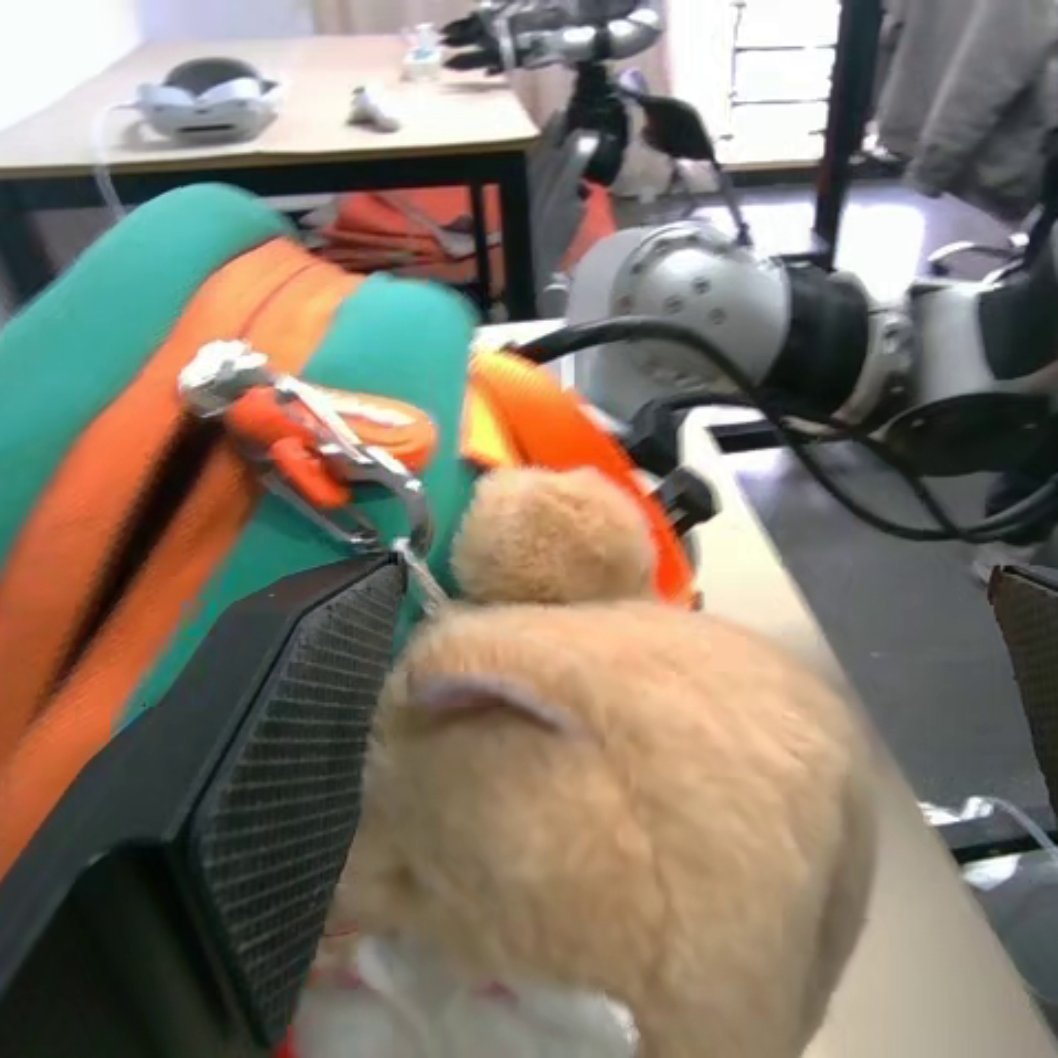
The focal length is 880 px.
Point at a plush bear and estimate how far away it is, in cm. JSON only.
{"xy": [619, 807], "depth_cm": 9.8}
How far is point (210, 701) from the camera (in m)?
0.07
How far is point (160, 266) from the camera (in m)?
0.13
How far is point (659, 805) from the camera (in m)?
0.10
